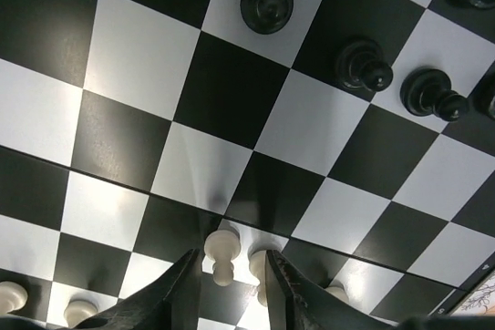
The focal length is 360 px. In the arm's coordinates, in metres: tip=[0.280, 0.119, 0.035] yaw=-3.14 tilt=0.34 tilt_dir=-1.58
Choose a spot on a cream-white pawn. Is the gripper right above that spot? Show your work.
Cream-white pawn: pixel (78, 310)
Spot straight below the gripper: (230, 260)
Offset right in the picture ≈ -0.075 m
Offset up in the picture ≈ -0.036 m
Picture right, in the arm's axes = (cos(yaw), sin(yaw)) = (cos(-3.14), sin(-3.14)) = (-1.000, -0.002)
Picture up, in the arm's axes = (-sin(yaw), cos(yaw)) = (0.002, -1.000)
Move = offset right · picture right + offset up · picture up = -0.075 · (-1.000, -0.002) + (-0.036) · (0.002, -1.000) = (0.075, 0.036) m
Goal = tip + move = (0.280, 0.119) + (0.075, 0.036) = (0.355, 0.155) m
Length of the move = √(0.075² + 0.036²) = 0.083 m
Lined up (within 0.02 m)? 0.083 ≥ 0.02, so no
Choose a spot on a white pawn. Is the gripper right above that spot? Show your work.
White pawn: pixel (222, 247)
Spot straight below the gripper: (230, 260)
Offset right in the picture ≈ -0.004 m
Offset up in the picture ≈ 0.004 m
Picture right, in the arm's axes = (cos(yaw), sin(yaw)) = (cos(-3.14), sin(-3.14)) = (-1.000, -0.002)
Picture up, in the arm's axes = (-sin(yaw), cos(yaw)) = (0.002, -1.000)
Move = offset right · picture right + offset up · picture up = -0.004 · (-1.000, -0.002) + 0.004 · (0.002, -1.000) = (0.004, -0.004) m
Goal = tip + move = (0.280, 0.119) + (0.004, -0.004) = (0.284, 0.115) m
Length of the move = √(0.004² + (-0.004)²) = 0.006 m
Lined up (within 0.02 m)? 0.006 < 0.02, so yes
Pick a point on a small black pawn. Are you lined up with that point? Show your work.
Small black pawn: pixel (427, 94)
Spot straight below the gripper: (230, 260)
Offset right in the picture ≈ 0.064 m
Offset up in the picture ≈ 0.067 m
Picture right, in the arm's axes = (cos(yaw), sin(yaw)) = (cos(-3.14), sin(-3.14)) = (-1.000, -0.002)
Picture up, in the arm's axes = (-sin(yaw), cos(yaw)) = (0.002, -1.000)
Move = offset right · picture right + offset up · picture up = 0.064 · (-1.000, -0.002) + 0.067 · (0.002, -1.000) = (-0.064, -0.067) m
Goal = tip + move = (0.280, 0.119) + (-0.064, -0.067) = (0.216, 0.052) m
Length of the move = √((-0.064)² + (-0.067)²) = 0.093 m
Lined up (within 0.02 m)? 0.093 ≥ 0.02, so no
